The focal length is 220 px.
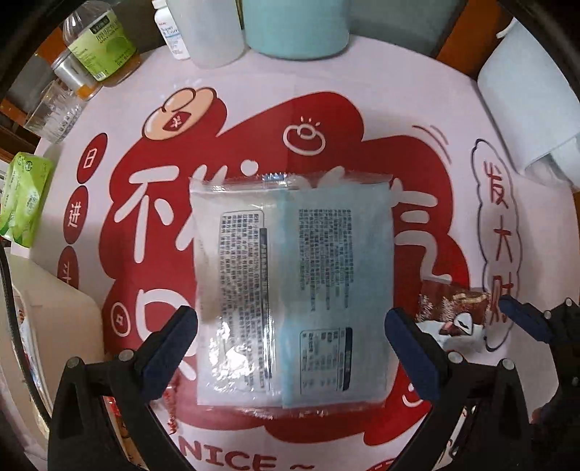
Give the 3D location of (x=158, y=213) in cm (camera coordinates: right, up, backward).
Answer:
(-10.4, 2.6, -15.6)

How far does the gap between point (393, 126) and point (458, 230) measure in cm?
10.9

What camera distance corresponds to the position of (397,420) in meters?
0.129

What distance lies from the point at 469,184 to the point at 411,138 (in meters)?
0.074

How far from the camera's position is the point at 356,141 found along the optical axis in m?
0.163

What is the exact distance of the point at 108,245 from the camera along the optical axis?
0.153m

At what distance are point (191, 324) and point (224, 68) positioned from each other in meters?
0.248

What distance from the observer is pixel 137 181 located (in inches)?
6.33

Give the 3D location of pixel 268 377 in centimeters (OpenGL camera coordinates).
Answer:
(-1.2, -8.1, -12.0)

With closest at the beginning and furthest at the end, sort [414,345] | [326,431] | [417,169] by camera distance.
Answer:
[414,345], [326,431], [417,169]

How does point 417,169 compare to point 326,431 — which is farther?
point 417,169

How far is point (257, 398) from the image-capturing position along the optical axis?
0.396 feet

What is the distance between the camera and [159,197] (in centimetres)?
15.8

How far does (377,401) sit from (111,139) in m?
0.363

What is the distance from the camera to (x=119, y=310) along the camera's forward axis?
14.5 cm

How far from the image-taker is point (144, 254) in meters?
0.152

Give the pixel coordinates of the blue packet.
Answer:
(293, 286)

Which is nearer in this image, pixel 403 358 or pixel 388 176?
pixel 403 358
